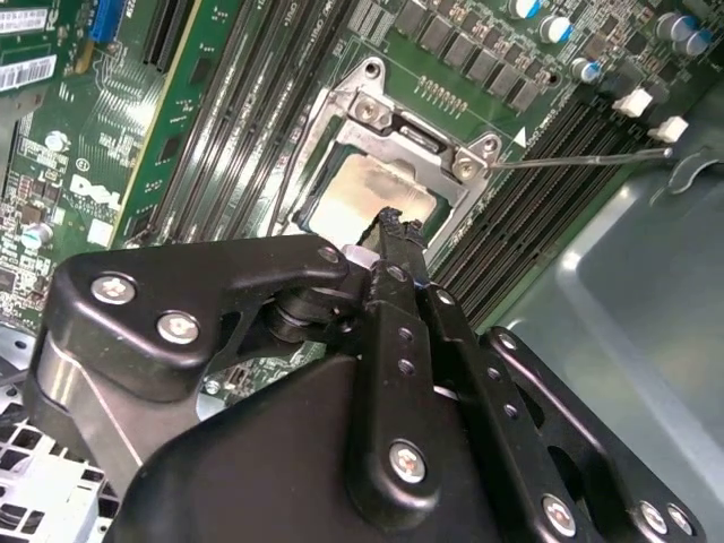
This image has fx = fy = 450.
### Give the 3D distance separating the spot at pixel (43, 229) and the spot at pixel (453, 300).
They're about 17.5cm apart.

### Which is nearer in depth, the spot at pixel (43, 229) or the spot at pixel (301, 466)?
Looks like the spot at pixel (301, 466).

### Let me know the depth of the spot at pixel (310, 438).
Looks like 6.7cm.

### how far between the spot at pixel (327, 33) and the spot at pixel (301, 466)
They're about 14.5cm apart.

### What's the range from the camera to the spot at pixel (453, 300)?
The spot at pixel (453, 300) sits about 12.7cm away.

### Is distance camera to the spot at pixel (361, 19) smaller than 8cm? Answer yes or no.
No.

